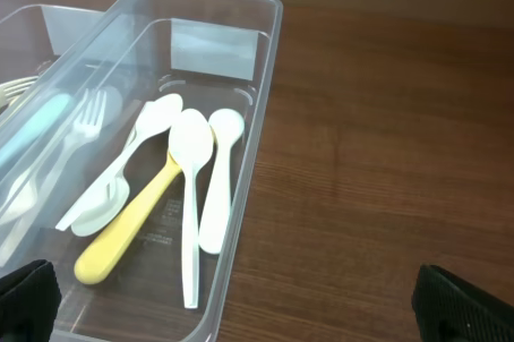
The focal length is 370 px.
Operator: I need the approach-axis distance from the fingertips to the yellow spoon at pixel x=101, y=255.
1. 0.08 meters
2. 0.11 meters
Robot: 2
Operator: Operator question: is the white fork at pixel x=86, y=125 on the right of the gripper?
1. No
2. Yes
Robot: 1
Operator: Are the gripper and the white utensil at pixel x=224, y=120 aligned to within 0.03 meters?
1. Yes
2. No
Robot: 2
